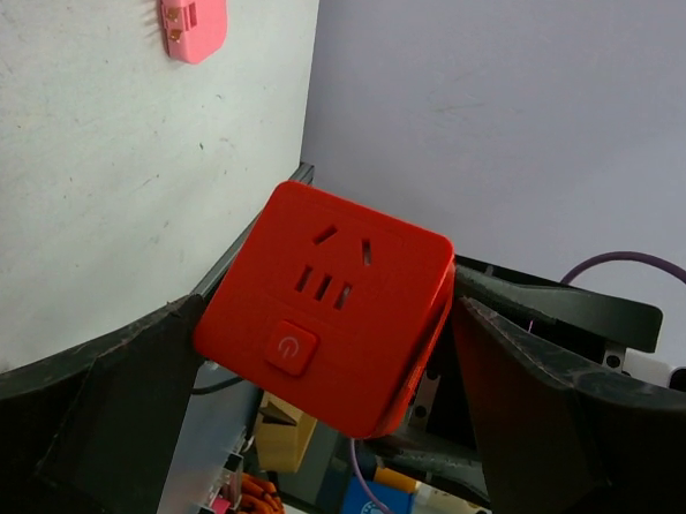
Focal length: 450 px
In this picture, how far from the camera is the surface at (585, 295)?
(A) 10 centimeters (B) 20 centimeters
(B) 20 centimeters
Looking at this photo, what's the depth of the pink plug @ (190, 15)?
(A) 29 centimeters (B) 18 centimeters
(A) 29 centimeters
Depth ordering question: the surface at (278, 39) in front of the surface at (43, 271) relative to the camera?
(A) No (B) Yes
(A) No
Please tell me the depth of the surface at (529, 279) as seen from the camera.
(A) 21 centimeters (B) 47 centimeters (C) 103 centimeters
(A) 21 centimeters
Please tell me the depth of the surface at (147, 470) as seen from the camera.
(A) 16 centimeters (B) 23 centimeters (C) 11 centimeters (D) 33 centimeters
(C) 11 centimeters
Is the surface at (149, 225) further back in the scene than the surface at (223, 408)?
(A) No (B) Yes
(A) No
